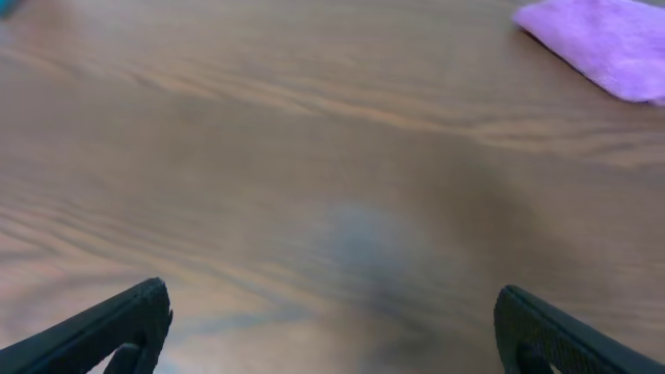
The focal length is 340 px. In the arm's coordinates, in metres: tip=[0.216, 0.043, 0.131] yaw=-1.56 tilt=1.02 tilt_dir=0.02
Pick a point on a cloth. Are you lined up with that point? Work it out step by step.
Cloth: pixel (604, 32)
Where the gripper would land, going straight down: (332, 365)
Offset right in the image ~ 0.274 m
Offset up in the image ~ 0.295 m
Image right, in the arm's axes = (cos(yaw), sin(yaw)) = (cos(-1.56), sin(-1.56)) = (0.011, -1.000)
Image up, in the arm's axes = (-sin(yaw), cos(yaw)) = (1.000, 0.011)
Move = offset right * image right + offset up * image up = 0.274 * (0.011, -1.000) + 0.295 * (1.000, 0.011) = (0.298, -0.271) m
Target = tip + move = (0.216, 0.043) + (0.298, -0.271) = (0.514, -0.228) m
Distance to move = sqrt(0.298**2 + (-0.271)**2) = 0.403 m
Lined up (within 0.02 m)? 0.403 >= 0.02, so no
